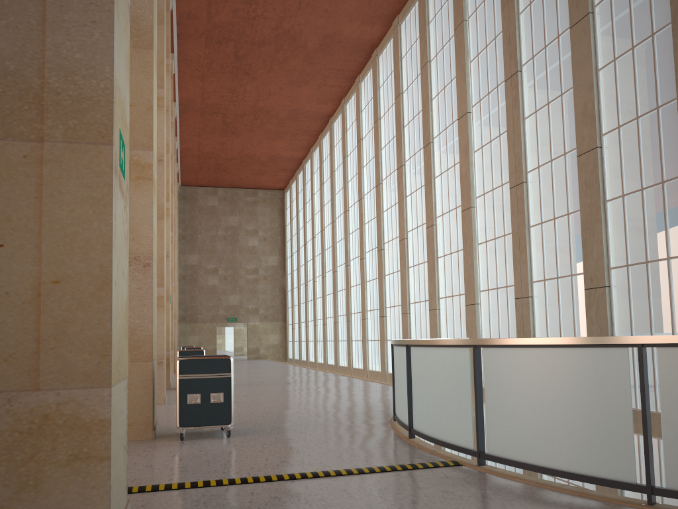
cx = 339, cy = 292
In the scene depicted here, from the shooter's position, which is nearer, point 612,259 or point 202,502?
point 202,502

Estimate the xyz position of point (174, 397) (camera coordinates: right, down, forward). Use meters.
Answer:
(-5.53, 3.50, 19.68)

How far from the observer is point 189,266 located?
57.8m

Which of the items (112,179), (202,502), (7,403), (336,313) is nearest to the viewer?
(7,403)

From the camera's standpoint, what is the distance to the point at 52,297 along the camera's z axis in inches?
190

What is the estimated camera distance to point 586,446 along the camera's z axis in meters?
6.64

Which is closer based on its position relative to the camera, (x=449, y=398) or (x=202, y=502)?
(x=202, y=502)

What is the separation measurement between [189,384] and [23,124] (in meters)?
6.80

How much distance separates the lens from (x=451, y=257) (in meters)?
23.0

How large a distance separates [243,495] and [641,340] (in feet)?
15.6

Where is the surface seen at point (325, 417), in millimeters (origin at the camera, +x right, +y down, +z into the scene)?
(-315, 2898, 13605)

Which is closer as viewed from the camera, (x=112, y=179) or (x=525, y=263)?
(x=112, y=179)

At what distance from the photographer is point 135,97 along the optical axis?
38.0 ft

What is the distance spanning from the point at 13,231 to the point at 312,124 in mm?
39448

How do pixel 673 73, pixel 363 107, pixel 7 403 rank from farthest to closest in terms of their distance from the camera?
pixel 363 107, pixel 673 73, pixel 7 403

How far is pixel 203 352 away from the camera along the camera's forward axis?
23056 mm

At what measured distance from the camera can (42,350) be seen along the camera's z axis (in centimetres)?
478

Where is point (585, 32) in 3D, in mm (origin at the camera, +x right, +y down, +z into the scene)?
(6344, -6702, 15071)

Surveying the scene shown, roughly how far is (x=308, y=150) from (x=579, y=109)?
3478 cm

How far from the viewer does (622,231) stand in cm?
1404

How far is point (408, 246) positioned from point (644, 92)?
14720 millimetres

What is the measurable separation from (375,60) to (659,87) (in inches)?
824

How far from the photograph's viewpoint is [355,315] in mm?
36022
